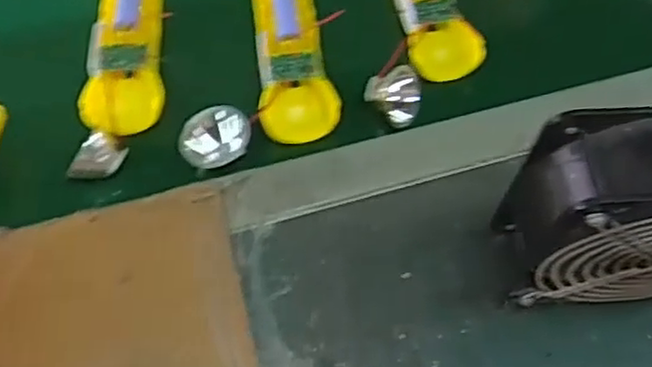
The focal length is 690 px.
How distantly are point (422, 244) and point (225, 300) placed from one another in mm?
129

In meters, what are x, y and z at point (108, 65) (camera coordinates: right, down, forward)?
(-0.152, -0.083, 0.485)

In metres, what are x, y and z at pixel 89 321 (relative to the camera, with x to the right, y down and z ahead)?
(-0.135, 0.078, 0.405)

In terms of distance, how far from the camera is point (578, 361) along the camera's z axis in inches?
16.17

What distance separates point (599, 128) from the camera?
324mm

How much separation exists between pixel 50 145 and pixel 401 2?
0.279 meters

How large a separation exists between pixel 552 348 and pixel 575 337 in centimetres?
1.6

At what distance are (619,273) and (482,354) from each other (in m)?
0.094

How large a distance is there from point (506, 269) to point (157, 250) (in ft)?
0.711

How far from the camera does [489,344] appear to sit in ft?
1.375

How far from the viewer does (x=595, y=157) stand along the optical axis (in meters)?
0.331

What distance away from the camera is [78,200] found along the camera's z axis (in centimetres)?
50.0

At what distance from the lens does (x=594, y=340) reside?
41.6 cm

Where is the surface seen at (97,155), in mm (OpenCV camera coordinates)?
(-147, -19, 450)

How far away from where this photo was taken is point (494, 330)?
0.421 m

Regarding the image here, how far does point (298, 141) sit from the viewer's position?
1.544ft

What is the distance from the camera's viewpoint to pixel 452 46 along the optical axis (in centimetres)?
49.4

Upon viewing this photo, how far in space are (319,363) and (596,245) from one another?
176 mm
